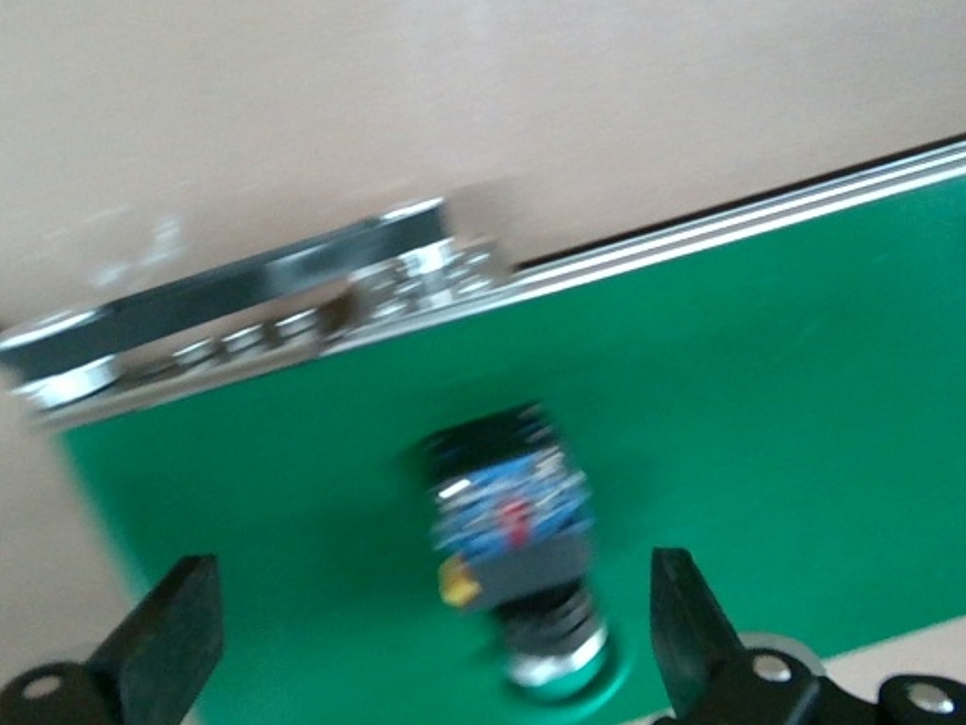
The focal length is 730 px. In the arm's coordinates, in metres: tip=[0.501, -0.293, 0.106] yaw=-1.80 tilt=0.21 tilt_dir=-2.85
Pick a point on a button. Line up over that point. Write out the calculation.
Button: at (513, 533)
Where the gripper would land: (434, 494)
Error right in the image ≈ 0.021 m
Error up in the image ≈ -0.012 m
Image right, in the arm's axes = (cos(yaw), sin(yaw)) = (cos(-1.80), sin(-1.80)) = (-0.227, -0.974)
Image up, in the arm's axes = (-sin(yaw), cos(yaw)) = (0.974, -0.227)
Move = error right · image right + error up · image up = 0.021 · (-0.227, -0.974) + (-0.012) · (0.974, -0.227) = (-0.016, -0.018) m
Target = tip + move = (0.501, -0.293) + (-0.016, -0.018) = (0.485, -0.311) m
Distance to move = √((-0.016)² + (-0.018)²) = 0.024 m
Lined up before the move (within 0.02 m)? 0.024 ≥ 0.02, so no
